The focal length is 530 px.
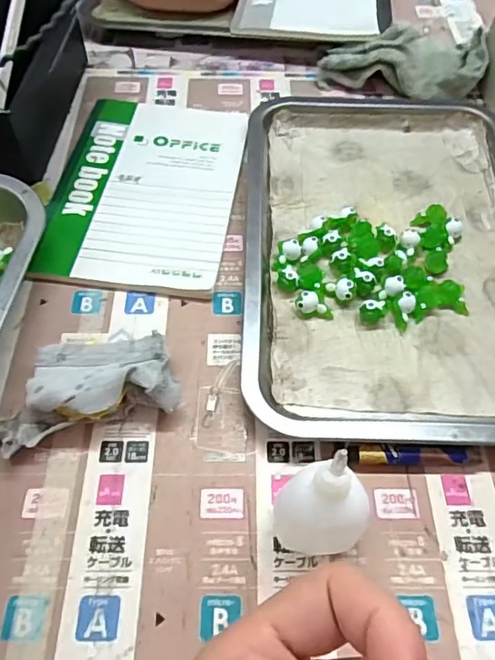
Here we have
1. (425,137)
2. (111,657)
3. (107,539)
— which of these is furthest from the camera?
(425,137)

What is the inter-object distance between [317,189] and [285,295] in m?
0.115

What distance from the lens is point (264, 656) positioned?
139 millimetres

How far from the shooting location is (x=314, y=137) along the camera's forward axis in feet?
1.528

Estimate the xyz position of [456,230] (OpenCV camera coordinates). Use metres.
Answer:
(0.156, -0.074, 0.395)

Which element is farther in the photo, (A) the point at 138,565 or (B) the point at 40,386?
(B) the point at 40,386

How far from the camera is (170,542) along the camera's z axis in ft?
0.913

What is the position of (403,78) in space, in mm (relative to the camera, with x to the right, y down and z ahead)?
(143, -230, 485)

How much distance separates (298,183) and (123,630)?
13.14 inches

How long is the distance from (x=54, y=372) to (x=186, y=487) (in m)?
0.102

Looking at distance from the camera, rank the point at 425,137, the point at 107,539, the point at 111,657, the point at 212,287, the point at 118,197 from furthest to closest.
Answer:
the point at 425,137
the point at 118,197
the point at 212,287
the point at 107,539
the point at 111,657

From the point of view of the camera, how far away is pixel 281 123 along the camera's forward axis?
18.24 inches

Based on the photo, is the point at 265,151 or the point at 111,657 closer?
the point at 111,657

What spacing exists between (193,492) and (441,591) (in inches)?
5.39

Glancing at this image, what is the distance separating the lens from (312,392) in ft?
1.071

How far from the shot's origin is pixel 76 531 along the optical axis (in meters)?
0.280

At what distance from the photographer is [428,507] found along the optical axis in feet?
0.953

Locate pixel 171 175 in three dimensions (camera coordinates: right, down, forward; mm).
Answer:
(-61, -125, 431)

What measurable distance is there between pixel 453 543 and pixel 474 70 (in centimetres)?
41.6

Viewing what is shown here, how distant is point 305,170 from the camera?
1.449ft

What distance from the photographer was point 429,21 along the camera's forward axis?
585 mm

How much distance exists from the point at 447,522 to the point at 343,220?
0.219 metres

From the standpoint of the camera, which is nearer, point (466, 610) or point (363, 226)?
point (466, 610)
